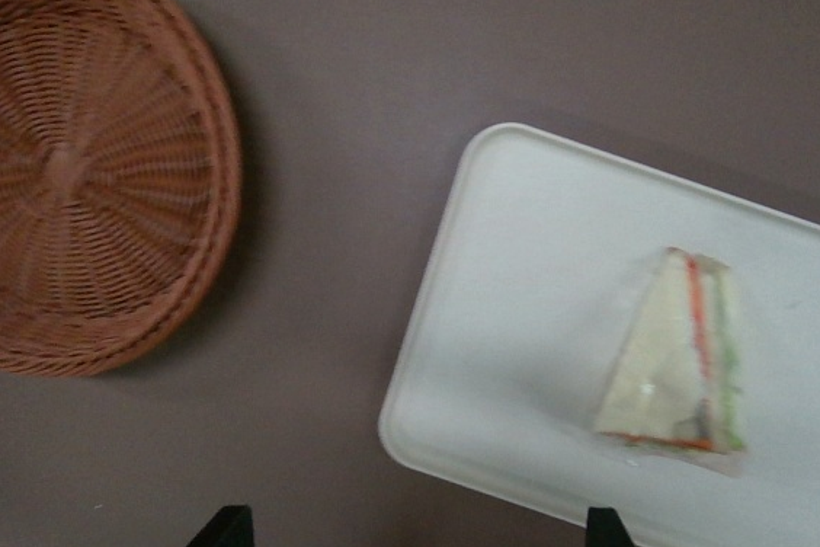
Operator: how far is the basket located at 83,181 in front of gripper along the direction its pointing
I need it in inches. Roughly is fine. Number only.
Robot: 11
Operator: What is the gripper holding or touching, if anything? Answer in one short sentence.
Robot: The gripper isn't holding anything.
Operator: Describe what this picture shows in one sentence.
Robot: A wrapped triangular sandwich lies on a white tray, with a round brown wicker basket to the left on a plain grey-brown surface.
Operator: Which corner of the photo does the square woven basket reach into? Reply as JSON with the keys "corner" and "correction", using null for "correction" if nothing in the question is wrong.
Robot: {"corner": "top left", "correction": "The woven basket is round, not square."}
